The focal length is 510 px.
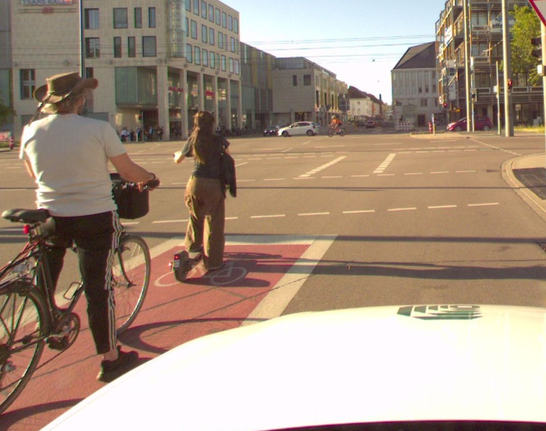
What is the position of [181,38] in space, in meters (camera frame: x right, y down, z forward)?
(-10.99, -21.64, 66.40)

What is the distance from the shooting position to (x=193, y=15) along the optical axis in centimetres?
7350

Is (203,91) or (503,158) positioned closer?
(503,158)

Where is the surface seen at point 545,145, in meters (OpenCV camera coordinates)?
(11.69, -2.67, 19.92)

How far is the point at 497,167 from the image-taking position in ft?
42.3

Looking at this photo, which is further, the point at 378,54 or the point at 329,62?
the point at 329,62

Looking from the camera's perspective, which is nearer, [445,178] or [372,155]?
[445,178]

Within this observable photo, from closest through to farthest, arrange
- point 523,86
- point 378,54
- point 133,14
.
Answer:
1. point 378,54
2. point 523,86
3. point 133,14

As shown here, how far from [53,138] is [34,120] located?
0.17 metres

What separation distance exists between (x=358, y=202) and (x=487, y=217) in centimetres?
251

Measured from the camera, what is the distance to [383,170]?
1387 centimetres

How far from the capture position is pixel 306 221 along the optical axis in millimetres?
7700

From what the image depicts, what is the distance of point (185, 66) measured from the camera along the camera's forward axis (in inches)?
2811

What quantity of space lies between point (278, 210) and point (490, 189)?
4098 mm

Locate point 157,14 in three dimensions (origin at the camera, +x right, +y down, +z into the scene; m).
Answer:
(-13.69, -24.17, 65.48)

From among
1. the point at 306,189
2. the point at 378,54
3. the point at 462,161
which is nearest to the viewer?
the point at 306,189

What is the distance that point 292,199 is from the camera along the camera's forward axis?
9784 millimetres

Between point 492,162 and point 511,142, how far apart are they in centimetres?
943

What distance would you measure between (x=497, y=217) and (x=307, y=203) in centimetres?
344

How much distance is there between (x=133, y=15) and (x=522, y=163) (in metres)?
62.3

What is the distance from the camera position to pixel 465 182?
1066 cm

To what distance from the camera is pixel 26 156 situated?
3.50 metres

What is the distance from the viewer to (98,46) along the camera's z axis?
2667 inches
